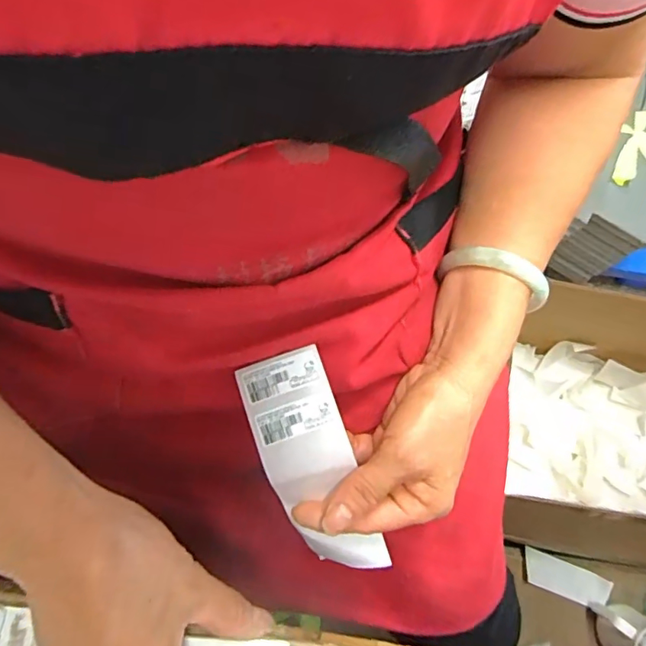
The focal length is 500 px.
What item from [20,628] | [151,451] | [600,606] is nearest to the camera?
[20,628]

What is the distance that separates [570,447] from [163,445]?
85.5 centimetres

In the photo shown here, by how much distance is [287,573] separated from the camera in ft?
1.384

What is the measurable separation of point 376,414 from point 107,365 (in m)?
0.173

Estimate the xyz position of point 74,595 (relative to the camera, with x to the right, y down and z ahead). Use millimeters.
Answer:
(-105, 116, 211)

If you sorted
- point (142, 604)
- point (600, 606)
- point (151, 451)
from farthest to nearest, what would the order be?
point (600, 606) > point (151, 451) > point (142, 604)

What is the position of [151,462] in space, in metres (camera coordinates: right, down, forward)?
(-0.134, 0.109, 0.390)

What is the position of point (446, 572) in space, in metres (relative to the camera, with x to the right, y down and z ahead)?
(0.089, 0.181, 0.361)

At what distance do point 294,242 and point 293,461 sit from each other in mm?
127

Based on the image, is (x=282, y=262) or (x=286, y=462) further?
(x=286, y=462)

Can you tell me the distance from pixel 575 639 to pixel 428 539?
2.039ft

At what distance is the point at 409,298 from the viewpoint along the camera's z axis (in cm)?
31.8

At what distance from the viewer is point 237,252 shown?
0.241 metres

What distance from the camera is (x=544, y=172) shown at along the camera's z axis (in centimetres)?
30.3

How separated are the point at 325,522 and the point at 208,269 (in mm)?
154

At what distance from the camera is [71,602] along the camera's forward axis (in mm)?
211

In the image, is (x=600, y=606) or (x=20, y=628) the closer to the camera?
(x=20, y=628)

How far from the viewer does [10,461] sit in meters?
0.224

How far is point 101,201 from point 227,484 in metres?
0.266

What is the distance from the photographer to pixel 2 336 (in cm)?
27.3

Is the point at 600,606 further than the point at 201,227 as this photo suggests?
Yes

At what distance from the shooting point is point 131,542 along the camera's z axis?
0.751 feet

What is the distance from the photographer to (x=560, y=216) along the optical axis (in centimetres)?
30.7
